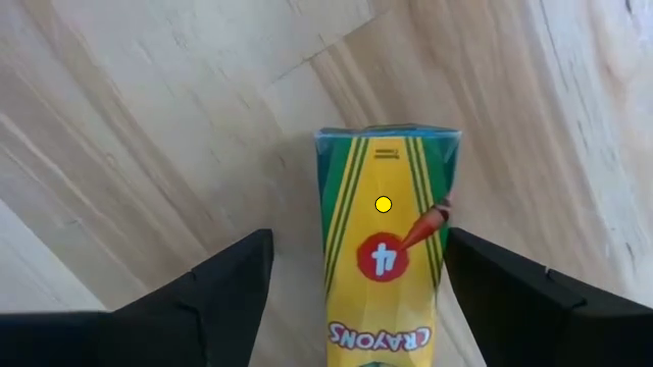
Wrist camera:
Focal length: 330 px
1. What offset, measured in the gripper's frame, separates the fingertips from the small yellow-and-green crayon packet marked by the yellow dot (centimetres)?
right: 0, up: 2, back: 2
